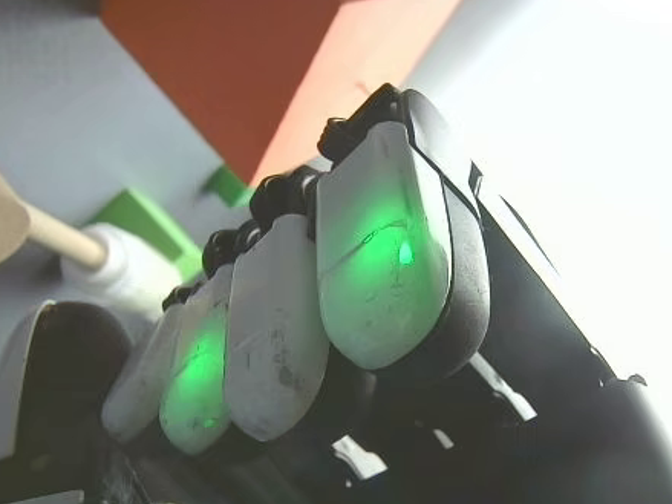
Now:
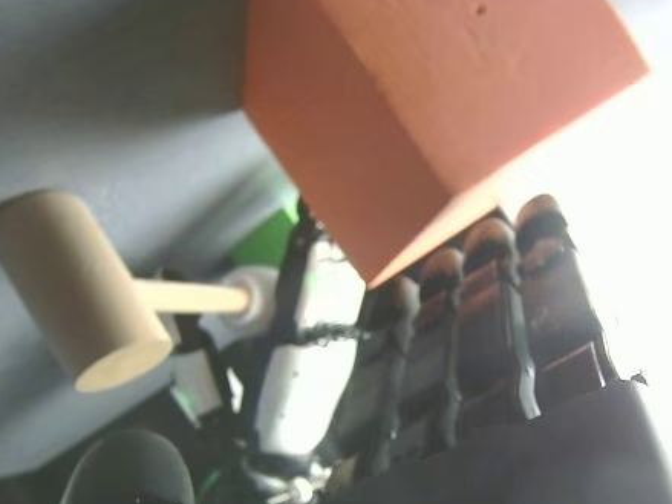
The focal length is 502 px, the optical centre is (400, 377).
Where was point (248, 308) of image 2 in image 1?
[104, 262]
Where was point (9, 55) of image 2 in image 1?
out of view
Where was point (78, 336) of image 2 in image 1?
out of view
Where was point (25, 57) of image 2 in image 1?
out of view
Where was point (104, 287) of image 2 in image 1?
out of view
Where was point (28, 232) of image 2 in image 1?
out of view
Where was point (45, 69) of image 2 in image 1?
out of view
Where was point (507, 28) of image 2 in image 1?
out of view
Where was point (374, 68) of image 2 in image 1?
out of view
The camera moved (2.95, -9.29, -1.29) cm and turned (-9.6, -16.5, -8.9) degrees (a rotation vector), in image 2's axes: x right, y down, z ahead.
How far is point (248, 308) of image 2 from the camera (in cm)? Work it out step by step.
Same point in image 1: (104, 262)
Lens distortion: small
Corrected for the turn = (104, 262) rotated by (9.6, 16.5, 8.9) degrees = (289, 155)
Parallax in y = 155 - 308 = -153 px
Pixels from centre = 155 - 377 = -222 px
Depth = (focal length * move down - pixels from centre * move ahead) / parallax = (502 * (-9.29) - (-222) * (-1.29)) / (-153) = (-4663.58 - 286.38) / (-153) = -4949.96 / (-153) = 32.4 cm
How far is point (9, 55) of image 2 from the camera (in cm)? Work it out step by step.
Same point in image 1: out of view, so can't triangulate
Depth: about 13.6 cm
